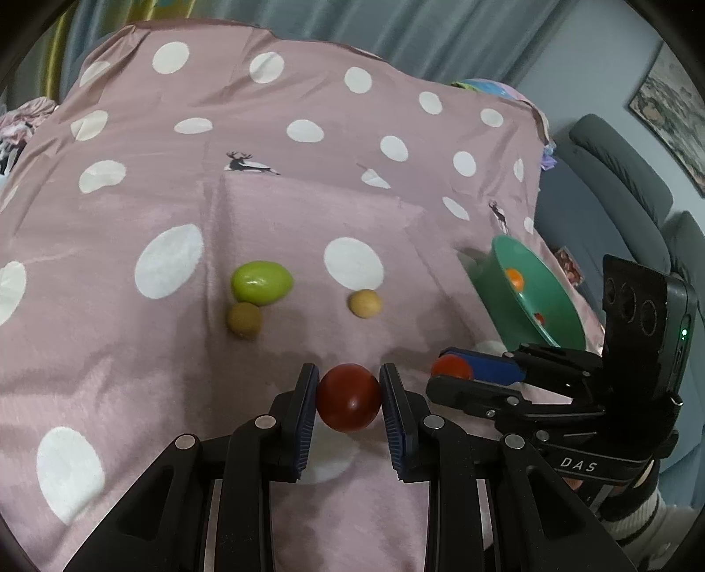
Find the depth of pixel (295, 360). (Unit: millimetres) 198 mm
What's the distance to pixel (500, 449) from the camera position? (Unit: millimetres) 63 mm
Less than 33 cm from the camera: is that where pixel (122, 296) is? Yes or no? yes
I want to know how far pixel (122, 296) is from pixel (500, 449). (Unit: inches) 9.6 in
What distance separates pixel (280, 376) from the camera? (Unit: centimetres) 18.6 cm
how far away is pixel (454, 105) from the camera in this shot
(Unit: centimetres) 53.6 cm
